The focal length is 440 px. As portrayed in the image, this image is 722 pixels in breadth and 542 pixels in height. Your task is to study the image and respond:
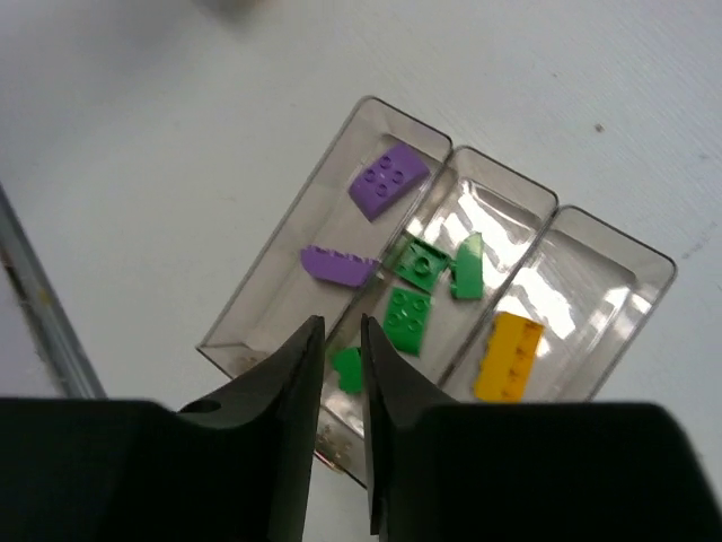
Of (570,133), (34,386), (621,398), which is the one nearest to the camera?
(621,398)

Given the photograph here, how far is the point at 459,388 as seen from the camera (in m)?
0.340

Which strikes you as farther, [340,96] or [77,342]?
[77,342]

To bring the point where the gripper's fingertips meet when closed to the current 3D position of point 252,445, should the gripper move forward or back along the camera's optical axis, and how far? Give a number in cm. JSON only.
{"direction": "back", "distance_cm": 9.8}

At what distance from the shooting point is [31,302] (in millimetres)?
454

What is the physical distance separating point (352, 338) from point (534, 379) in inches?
5.60

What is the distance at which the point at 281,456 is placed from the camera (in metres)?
0.068

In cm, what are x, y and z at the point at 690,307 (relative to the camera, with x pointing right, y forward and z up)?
(23.3, 30.8, -2.1)

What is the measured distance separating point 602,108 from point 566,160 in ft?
0.158

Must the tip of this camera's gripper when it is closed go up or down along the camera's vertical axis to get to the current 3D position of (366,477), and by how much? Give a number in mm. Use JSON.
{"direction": "down", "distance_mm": 116}

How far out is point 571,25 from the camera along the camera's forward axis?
349 mm

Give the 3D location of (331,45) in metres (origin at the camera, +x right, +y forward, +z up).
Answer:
(-0.027, 0.397, 0.210)

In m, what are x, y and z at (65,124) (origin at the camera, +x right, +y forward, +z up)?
(-0.313, 0.462, 0.162)

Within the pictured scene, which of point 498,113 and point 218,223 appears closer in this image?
point 498,113

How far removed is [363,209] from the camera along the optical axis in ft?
1.194

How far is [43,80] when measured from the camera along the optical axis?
476 millimetres

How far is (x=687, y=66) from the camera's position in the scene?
0.326 m

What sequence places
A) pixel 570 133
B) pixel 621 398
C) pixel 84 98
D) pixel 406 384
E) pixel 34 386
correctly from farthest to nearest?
1. pixel 84 98
2. pixel 34 386
3. pixel 570 133
4. pixel 621 398
5. pixel 406 384

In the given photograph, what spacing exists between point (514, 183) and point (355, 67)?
0.184m

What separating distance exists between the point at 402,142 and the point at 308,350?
294mm

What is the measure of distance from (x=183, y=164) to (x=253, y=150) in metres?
0.074

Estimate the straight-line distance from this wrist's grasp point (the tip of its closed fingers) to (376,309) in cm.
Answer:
21.2

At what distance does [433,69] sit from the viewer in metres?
0.372

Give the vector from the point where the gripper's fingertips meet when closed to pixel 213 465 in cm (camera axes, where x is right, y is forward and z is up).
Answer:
(-0.9, -10.2, -0.4)

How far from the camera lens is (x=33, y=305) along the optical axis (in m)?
0.453

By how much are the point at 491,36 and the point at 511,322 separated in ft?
0.781

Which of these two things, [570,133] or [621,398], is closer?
[621,398]
